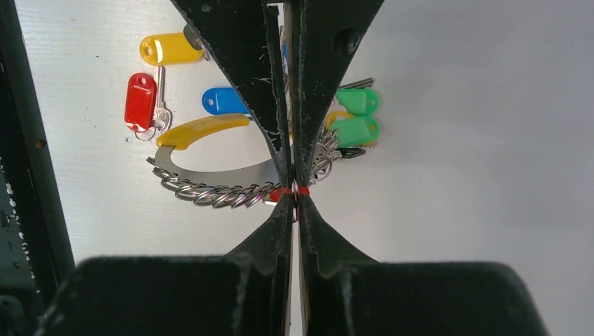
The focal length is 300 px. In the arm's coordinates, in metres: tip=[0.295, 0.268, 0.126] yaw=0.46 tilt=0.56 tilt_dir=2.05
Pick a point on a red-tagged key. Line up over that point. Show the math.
Red-tagged key: at (141, 96)
Going straight down, the gripper lands at: (297, 143)
Error right in the picture ≈ -0.126 m
Error up in the picture ≈ 0.040 m
Picture right, in the arm's axes = (cos(yaw), sin(yaw)) = (cos(0.46), sin(0.46)) = (0.896, 0.444)
Picture up, in the arm's axes = (-sin(yaw), cos(yaw)) = (-0.444, 0.896)
Move = error right · picture right + error up · picture up = -0.126 · (0.896, 0.444) + 0.040 · (-0.444, 0.896) = (-0.131, -0.020) m
New position = tip + move = (0.295, 0.268) + (-0.131, -0.020) = (0.164, 0.248) m
Distance to move = √((-0.131)² + (-0.020)²) = 0.133 m
Lined up already (within 0.02 m)? 0.133 ≥ 0.02, so no
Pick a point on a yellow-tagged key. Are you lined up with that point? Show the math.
Yellow-tagged key: at (166, 49)
Going straight down, the gripper lands at: (297, 143)
Error right in the picture ≈ -0.100 m
Error up in the picture ≈ 0.077 m
Picture right, in the arm's axes = (cos(yaw), sin(yaw)) = (cos(0.46), sin(0.46)) = (0.896, 0.444)
Picture up, in the arm's axes = (-sin(yaw), cos(yaw)) = (-0.444, 0.896)
Move = error right · picture right + error up · picture up = -0.100 · (0.896, 0.444) + 0.077 · (-0.444, 0.896) = (-0.124, 0.025) m
New position = tip + move = (0.295, 0.268) + (-0.124, 0.025) = (0.171, 0.293) m
Distance to move = √((-0.124)² + 0.025²) = 0.126 m
Lined up (within 0.02 m)? 0.126 ≥ 0.02, so no
